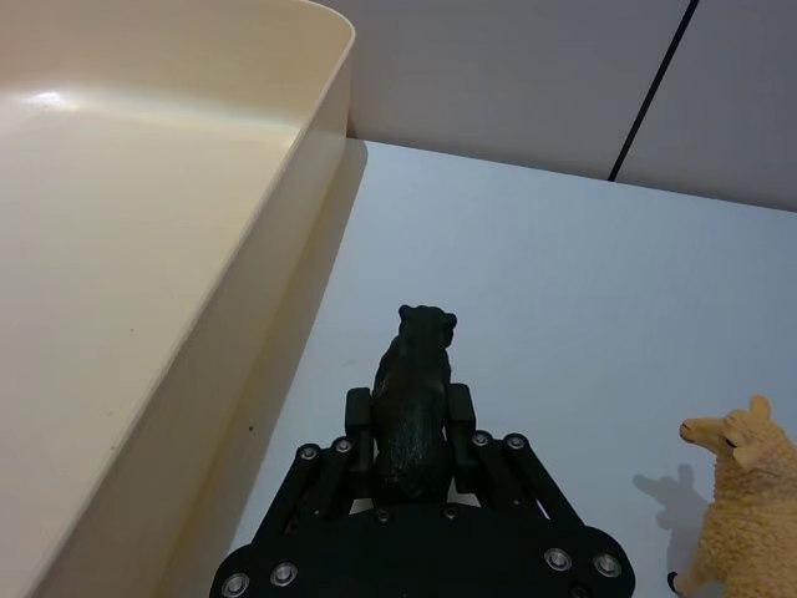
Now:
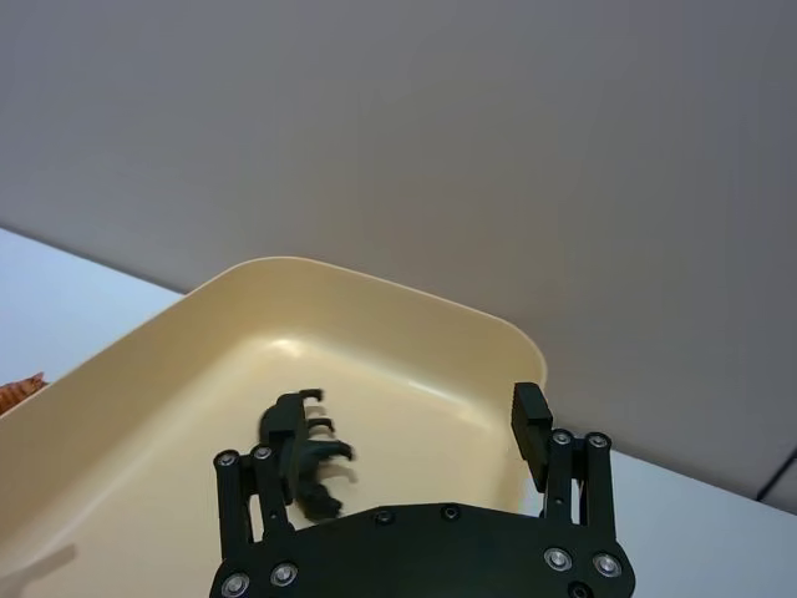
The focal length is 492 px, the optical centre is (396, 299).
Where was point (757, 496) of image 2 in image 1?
[610, 175]
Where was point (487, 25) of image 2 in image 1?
out of view
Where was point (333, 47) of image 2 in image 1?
out of view
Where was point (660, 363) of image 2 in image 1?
[492, 22]
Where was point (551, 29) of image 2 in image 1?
out of view
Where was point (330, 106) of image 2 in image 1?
out of view
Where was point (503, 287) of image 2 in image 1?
out of view
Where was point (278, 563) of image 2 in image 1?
on the gripper
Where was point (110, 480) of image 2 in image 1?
out of view
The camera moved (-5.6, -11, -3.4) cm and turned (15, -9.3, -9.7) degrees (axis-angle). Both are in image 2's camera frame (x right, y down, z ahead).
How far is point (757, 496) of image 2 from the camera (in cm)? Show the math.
Same point in image 1: (610, 175)
Lens distortion: small
With the camera's turn undone = (610, 175) rotated by (-15, 9.3, 9.7) degrees = (715, 348)
Disparity in y = 348 - 496 = -148 px
Pixels from centre = 348 - 299 = 49 px
Depth = (focal length · move down - pixels from centre · move ahead) / disparity = (492 · (-11) - 49 · (-3.4)) / (-148) = (-5412 - (-166.6)) / (-148) = -5245.4 / (-148) = 35.4 cm
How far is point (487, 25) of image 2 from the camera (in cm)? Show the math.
Same point in image 1: out of view, so can't triangulate
Estimated depth ≈ 25.9 cm
